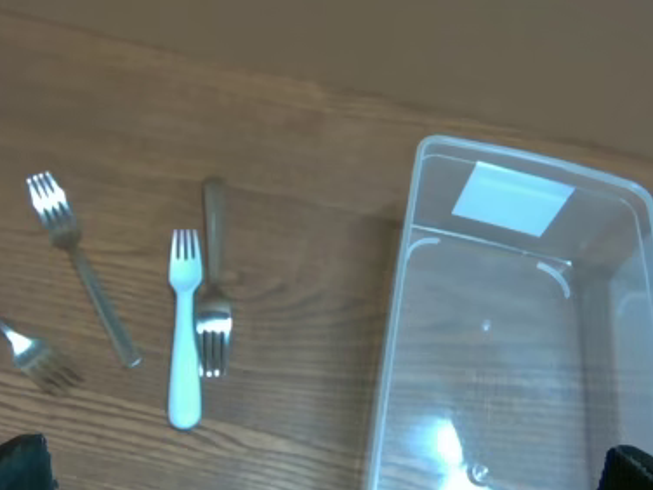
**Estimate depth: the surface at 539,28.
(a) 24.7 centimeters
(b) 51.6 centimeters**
(b)

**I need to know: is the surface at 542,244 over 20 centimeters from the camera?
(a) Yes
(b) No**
(a)

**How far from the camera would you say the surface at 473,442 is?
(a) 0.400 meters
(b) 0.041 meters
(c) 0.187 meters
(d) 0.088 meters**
(a)

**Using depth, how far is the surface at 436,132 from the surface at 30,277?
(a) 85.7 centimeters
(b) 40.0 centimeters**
(b)

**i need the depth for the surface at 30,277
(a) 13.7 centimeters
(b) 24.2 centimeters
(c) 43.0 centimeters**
(c)

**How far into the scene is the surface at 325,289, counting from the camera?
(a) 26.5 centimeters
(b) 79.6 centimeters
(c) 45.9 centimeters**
(c)

